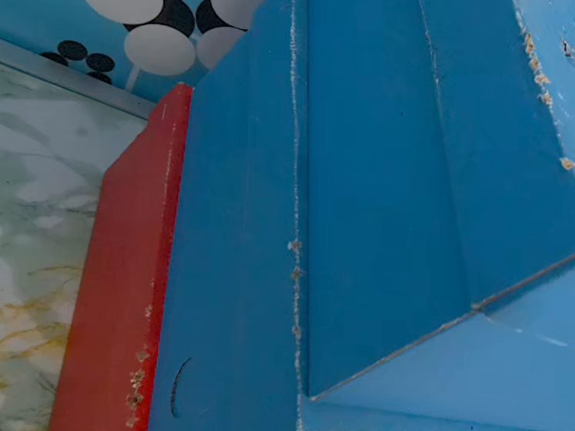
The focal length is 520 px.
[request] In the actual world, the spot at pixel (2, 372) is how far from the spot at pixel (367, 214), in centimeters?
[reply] 28.1 cm.
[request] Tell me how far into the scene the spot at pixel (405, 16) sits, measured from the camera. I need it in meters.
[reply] 0.210 m.
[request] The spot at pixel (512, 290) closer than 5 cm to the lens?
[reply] No.
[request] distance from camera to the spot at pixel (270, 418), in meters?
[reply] 0.196 m.
